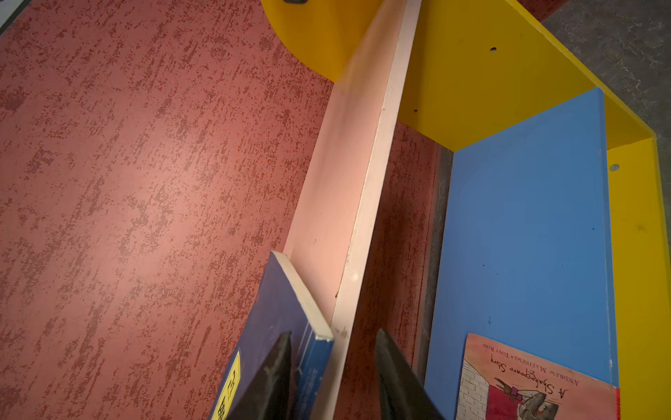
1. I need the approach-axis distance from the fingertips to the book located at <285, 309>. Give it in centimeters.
About 3.3 cm along the axis.
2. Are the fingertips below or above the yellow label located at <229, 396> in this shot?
In the shot, the fingertips are above the yellow label located at <229, 396>.
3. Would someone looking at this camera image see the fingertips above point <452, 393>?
Yes.
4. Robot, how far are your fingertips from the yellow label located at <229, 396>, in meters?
roughly 0.135 m
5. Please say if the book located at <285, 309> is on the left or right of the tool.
Going by the photo, left.
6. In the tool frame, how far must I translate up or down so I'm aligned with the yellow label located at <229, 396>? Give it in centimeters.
Move the gripper 10.5 cm down.
